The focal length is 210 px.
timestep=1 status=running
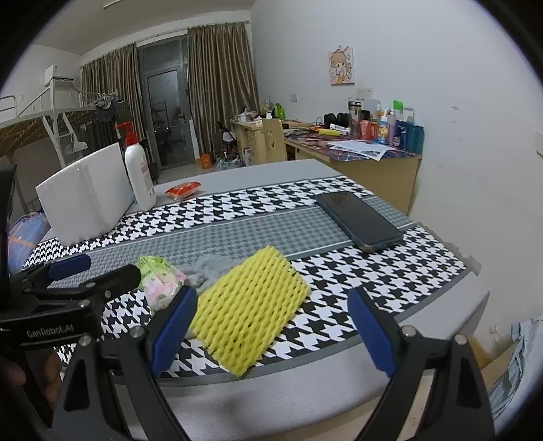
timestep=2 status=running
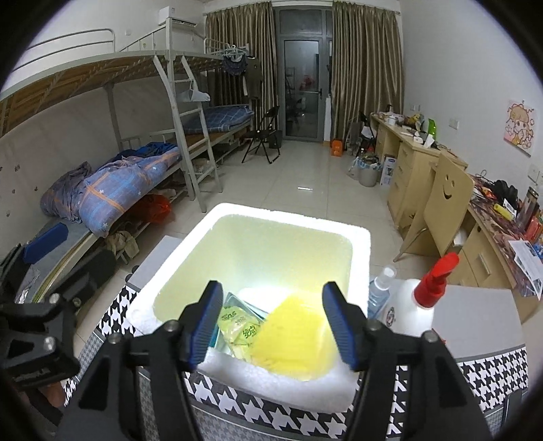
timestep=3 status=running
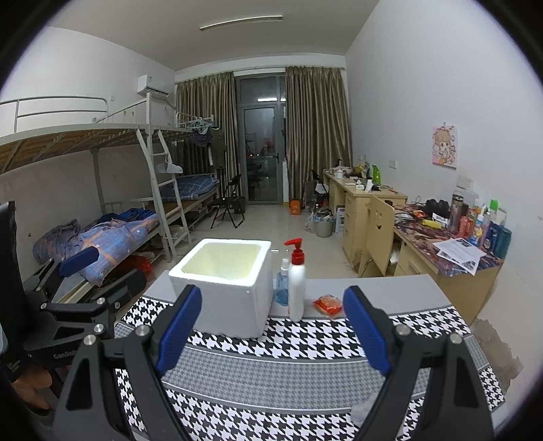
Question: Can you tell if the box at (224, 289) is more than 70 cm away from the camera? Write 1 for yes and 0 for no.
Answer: 0

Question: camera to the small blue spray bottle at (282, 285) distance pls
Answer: about 49.3 cm

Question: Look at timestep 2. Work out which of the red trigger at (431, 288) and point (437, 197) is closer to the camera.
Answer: the red trigger at (431, 288)

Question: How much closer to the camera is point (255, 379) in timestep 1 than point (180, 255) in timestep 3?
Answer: 211.2 cm

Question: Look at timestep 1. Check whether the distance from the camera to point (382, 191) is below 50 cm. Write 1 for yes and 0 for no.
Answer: 0

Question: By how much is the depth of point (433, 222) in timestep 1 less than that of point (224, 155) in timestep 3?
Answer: 276.3 cm

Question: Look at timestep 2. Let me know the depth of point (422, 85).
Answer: about 161.7 cm

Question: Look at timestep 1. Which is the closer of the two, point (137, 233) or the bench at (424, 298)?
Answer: the bench at (424, 298)

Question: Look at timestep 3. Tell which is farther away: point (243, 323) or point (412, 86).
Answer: point (412, 86)

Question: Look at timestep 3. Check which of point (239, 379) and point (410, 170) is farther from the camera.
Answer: point (410, 170)

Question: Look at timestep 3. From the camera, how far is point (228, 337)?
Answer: about 40.6 cm

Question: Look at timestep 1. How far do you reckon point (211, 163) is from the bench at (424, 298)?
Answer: about 345.5 cm

